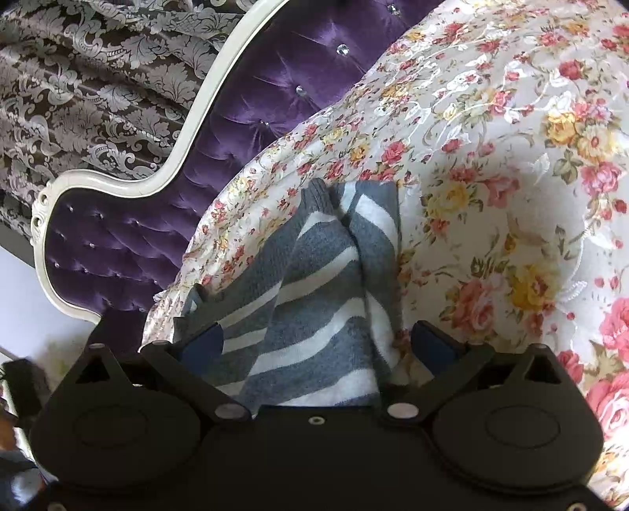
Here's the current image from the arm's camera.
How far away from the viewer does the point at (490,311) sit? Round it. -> It's roughly 12 centimetres from the lens.
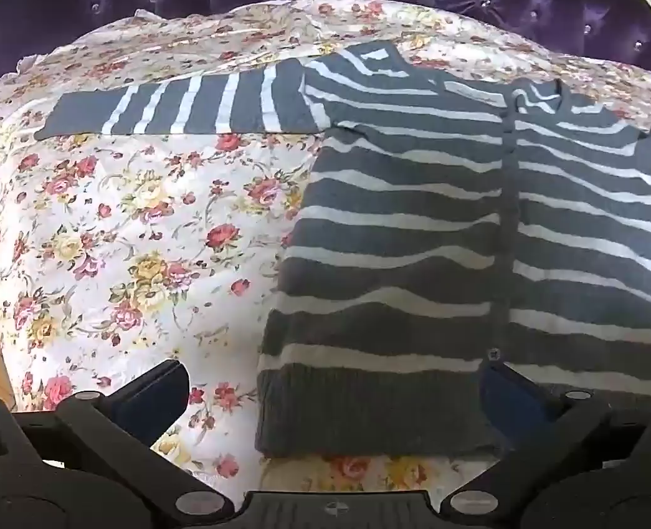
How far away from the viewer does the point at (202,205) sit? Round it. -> It's roughly 36 centimetres from the lens.
